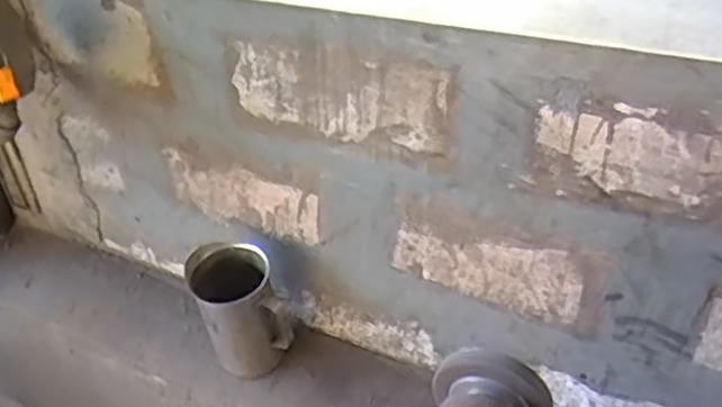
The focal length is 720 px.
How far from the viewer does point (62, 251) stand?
4.766 ft

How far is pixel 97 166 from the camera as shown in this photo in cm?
130.2

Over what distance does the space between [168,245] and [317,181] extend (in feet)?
1.34

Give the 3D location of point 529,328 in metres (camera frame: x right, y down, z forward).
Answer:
(0.237, 0.177, 1.019)

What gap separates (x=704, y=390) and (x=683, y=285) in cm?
16.9

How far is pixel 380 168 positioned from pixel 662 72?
39.4cm

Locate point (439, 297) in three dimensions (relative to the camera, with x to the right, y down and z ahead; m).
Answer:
(0.116, 0.139, 1.071)

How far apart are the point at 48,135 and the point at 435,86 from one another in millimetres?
776

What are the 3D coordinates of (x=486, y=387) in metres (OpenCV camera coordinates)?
(0.108, 0.158, 0.620)

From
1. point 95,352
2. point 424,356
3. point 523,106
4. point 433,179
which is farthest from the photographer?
point 95,352

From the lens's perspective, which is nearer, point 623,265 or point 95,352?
point 623,265

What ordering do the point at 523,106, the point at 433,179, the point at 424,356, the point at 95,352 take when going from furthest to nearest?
the point at 95,352, the point at 424,356, the point at 433,179, the point at 523,106

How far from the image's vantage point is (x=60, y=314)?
1.35 metres

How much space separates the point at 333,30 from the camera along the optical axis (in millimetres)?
893

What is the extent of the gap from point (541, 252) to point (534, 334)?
14.6cm

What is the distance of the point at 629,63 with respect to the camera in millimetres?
727

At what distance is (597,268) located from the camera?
90.5 cm

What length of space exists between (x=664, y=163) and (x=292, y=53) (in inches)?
18.84

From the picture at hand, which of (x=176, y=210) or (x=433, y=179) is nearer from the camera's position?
(x=433, y=179)

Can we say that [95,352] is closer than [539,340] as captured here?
No

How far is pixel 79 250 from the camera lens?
1.45 m

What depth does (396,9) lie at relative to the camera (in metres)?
0.79

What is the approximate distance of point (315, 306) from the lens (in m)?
1.21
